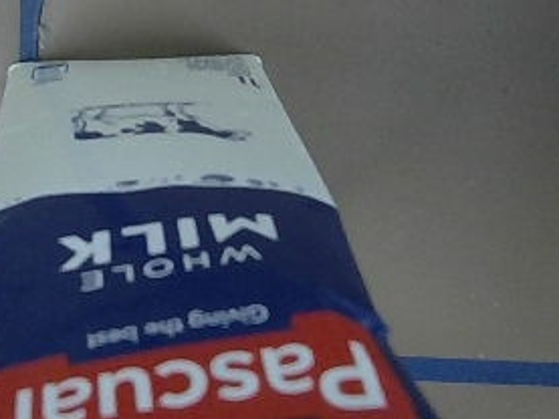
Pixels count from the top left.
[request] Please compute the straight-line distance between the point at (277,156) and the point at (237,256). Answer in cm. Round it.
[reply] 5 centimeters
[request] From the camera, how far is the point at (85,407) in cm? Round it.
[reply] 12 centimeters
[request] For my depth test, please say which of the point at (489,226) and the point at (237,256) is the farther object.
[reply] the point at (489,226)
